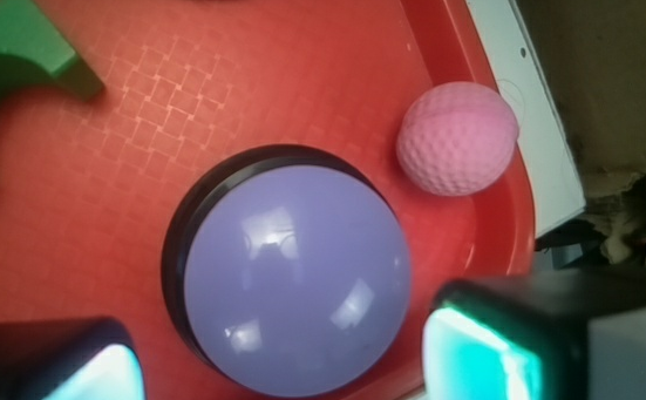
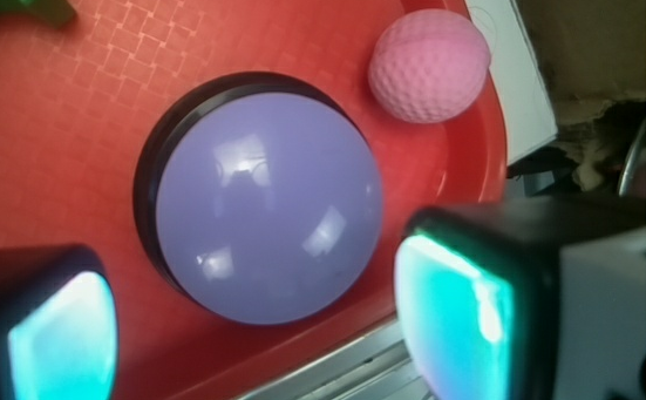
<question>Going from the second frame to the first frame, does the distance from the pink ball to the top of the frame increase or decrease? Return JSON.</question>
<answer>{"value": "increase"}</answer>
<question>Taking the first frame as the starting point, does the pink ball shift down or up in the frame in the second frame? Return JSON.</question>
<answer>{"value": "up"}</answer>
